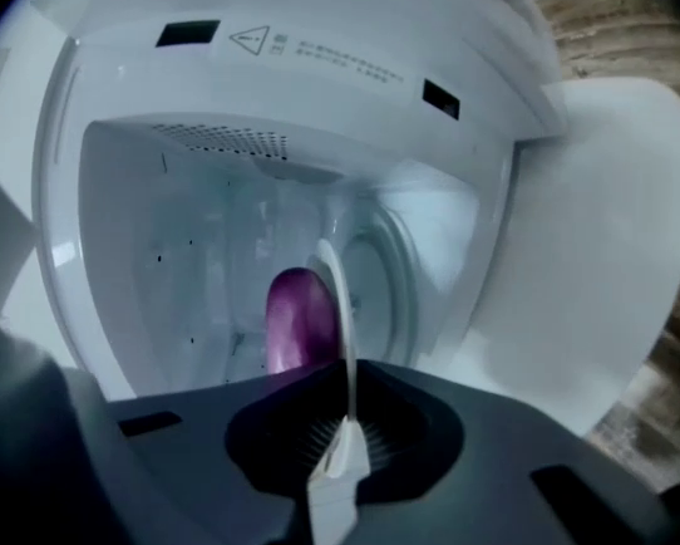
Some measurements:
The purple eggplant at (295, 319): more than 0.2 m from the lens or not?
Nope.

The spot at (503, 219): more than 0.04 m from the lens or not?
Yep.

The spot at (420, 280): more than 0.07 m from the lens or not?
Yep.

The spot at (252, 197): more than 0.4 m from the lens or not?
Nope.

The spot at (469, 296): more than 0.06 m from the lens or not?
Yep.

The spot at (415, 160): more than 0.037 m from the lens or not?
Yep.

